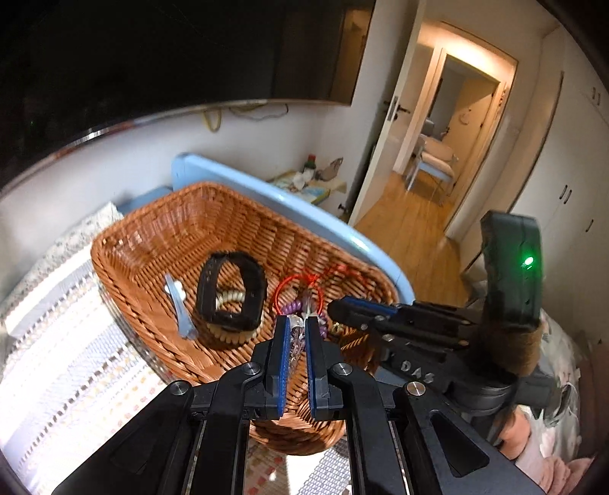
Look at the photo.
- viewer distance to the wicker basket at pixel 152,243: 25.1cm
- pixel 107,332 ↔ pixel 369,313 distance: 26.2cm
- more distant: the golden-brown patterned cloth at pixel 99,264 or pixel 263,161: not found
